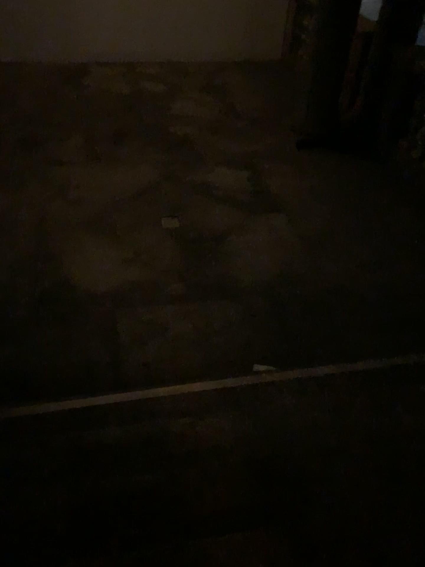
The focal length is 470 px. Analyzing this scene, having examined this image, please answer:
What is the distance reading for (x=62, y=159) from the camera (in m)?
4.55

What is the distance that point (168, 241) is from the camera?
3.62 m

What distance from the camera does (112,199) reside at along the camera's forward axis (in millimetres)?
4047

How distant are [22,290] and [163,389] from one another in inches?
51.7

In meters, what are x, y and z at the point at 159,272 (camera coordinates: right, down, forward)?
(-0.37, -0.04, 3.33)

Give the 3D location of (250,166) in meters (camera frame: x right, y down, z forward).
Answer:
(0.38, -1.11, 4.67)

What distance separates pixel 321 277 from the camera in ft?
11.2

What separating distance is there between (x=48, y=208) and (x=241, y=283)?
5.84ft

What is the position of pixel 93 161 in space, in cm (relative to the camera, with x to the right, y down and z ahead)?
(-116, -113, 456)

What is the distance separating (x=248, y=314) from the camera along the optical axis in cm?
305

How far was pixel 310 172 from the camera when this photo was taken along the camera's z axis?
15.2ft

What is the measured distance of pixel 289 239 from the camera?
3738 millimetres

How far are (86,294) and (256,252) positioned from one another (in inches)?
51.3

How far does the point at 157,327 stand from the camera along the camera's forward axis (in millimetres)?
2916

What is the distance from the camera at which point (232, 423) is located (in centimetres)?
210
